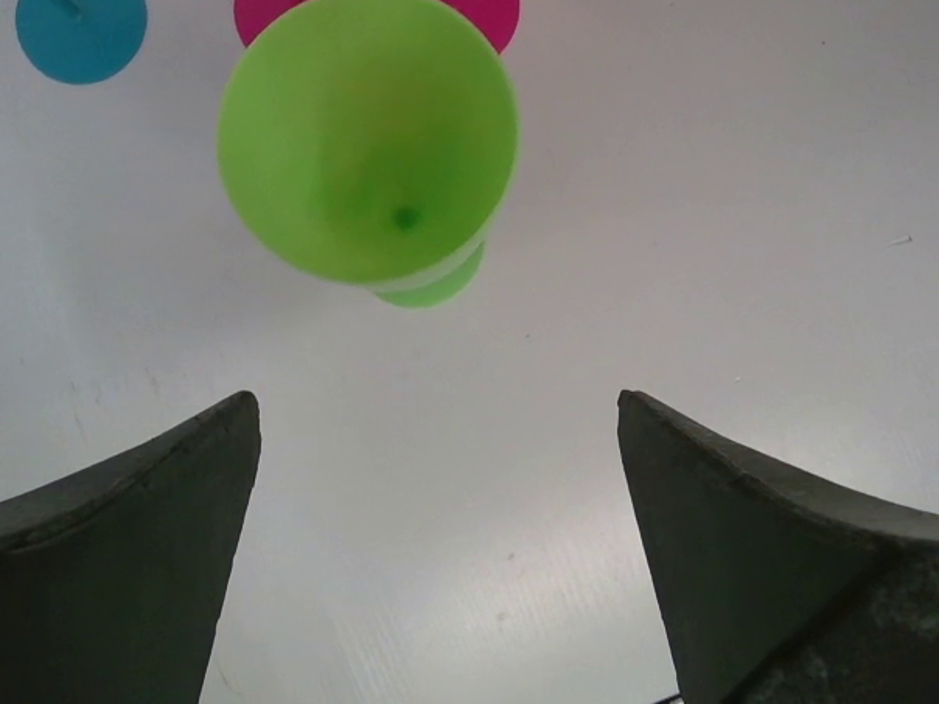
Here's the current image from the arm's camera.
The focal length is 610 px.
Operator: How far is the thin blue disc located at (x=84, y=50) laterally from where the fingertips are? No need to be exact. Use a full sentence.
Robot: For the fingers to line up with the thin blue disc located at (x=84, y=50), the hand should shift 200 millimeters to the left.
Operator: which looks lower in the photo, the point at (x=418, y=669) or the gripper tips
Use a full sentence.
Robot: In the photo, the point at (x=418, y=669) appears lower than the gripper tips.
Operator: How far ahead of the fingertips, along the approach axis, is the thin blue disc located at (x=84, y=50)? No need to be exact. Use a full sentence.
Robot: For the fingertips to be even with the thin blue disc located at (x=84, y=50), the arm must advance 258 millimeters.
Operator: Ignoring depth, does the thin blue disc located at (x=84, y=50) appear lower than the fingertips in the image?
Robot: No.
